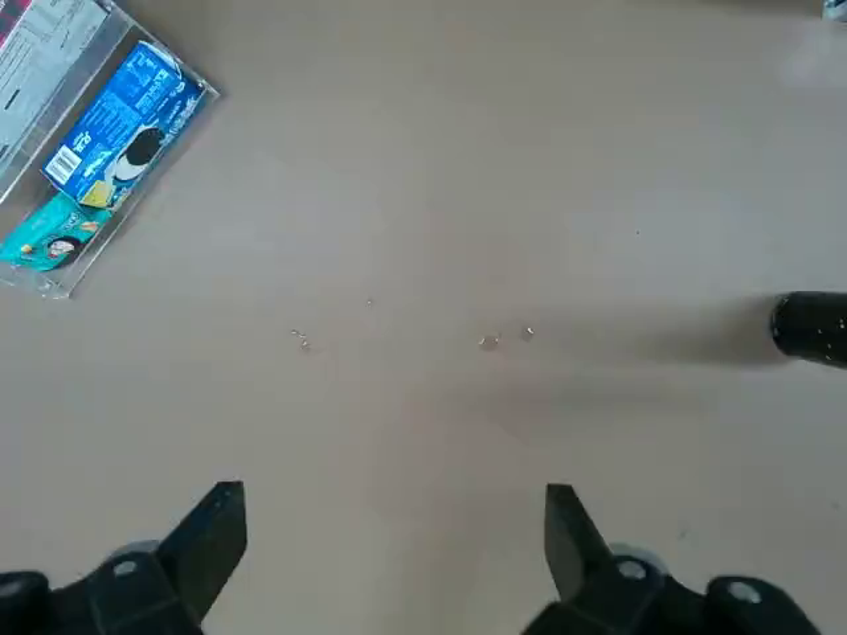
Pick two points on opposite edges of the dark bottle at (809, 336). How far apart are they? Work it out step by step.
Actual span ~ 8.1 cm
Opposite edges: (809, 293), (809, 360)
Apparent span = 360 - 293 = 67 px
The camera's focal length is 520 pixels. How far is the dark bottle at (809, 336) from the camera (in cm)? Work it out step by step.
Depth = focal length * actual span / apparent span = 520 * 8.1 / 67 = 62.9 cm
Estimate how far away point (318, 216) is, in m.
0.62
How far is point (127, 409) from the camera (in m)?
0.64
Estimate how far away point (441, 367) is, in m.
0.64
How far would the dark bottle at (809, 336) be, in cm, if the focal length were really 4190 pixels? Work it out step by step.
Depth = focal length * actual span / apparent span = 4190 * 8.1 / 67 = 506.6 cm
